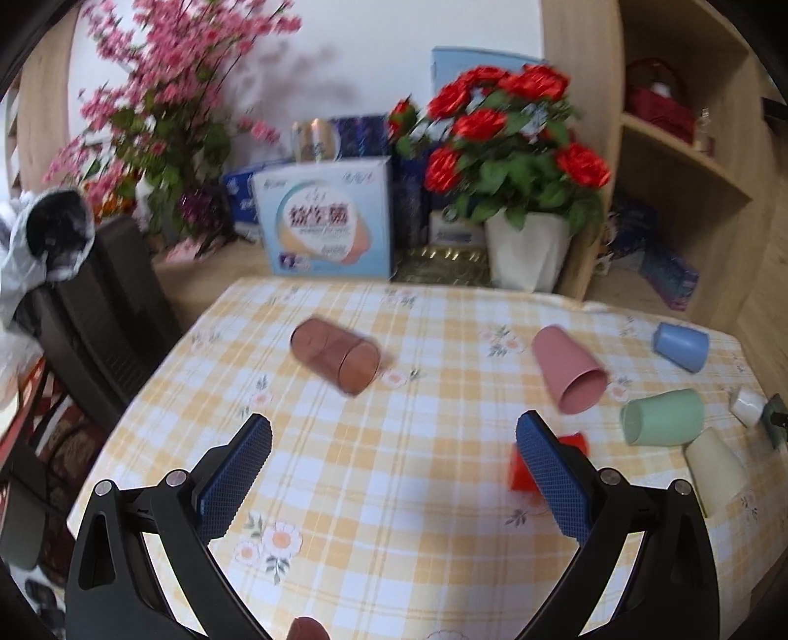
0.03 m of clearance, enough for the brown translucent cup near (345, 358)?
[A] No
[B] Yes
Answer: A
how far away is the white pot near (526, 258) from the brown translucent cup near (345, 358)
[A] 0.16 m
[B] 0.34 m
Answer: B
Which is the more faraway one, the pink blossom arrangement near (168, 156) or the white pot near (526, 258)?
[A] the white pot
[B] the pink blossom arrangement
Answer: B
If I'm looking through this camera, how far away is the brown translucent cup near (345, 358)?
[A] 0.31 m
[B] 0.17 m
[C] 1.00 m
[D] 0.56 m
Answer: A
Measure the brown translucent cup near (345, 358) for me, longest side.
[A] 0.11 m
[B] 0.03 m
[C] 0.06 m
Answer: A
